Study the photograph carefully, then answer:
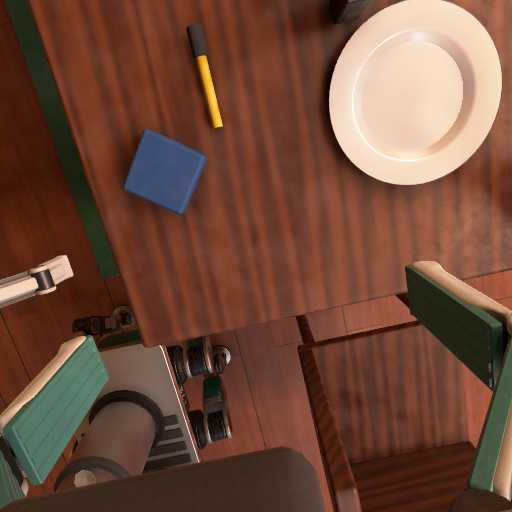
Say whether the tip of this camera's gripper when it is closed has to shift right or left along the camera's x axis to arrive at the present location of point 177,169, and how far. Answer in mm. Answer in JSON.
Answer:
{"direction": "left", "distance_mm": 117}

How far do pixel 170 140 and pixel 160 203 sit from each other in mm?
96

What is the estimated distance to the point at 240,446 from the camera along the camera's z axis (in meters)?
1.661

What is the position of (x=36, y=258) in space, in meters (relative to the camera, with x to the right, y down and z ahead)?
(-0.853, 0.010, 1.427)

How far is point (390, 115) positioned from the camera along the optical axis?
1.869 ft

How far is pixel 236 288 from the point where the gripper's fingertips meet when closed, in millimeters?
476

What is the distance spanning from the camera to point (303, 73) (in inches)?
21.95

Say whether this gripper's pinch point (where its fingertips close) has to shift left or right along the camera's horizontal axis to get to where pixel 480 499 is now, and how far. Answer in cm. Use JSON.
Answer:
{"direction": "right", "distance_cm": 3.3}

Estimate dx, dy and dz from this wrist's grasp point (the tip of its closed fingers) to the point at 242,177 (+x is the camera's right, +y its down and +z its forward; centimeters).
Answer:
(-2.0, -15.8, 42.6)

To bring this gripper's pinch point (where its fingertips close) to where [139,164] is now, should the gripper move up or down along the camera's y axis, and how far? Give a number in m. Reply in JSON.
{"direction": "up", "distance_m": 0.169}

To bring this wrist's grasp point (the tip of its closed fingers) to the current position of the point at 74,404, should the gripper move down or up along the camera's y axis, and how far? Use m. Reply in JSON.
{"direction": "down", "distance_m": 0.028}

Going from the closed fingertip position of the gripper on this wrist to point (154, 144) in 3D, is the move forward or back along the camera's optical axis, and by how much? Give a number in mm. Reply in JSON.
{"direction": "forward", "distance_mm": 377}

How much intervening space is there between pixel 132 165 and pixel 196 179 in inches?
3.84

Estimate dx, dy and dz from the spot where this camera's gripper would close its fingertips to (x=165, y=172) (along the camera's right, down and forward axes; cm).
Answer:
(-13.5, -15.8, 38.8)

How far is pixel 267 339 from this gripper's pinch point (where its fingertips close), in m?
1.395

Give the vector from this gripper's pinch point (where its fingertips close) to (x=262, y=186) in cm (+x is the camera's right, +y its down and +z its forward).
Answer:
(1.3, -14.5, 43.0)

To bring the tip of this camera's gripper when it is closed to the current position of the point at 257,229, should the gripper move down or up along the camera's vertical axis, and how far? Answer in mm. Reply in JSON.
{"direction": "up", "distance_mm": 76}

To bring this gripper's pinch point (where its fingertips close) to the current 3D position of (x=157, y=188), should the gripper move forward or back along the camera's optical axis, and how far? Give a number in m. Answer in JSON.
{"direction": "forward", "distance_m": 0.394}

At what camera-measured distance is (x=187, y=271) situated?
635 millimetres

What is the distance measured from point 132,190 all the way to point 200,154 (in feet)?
0.389
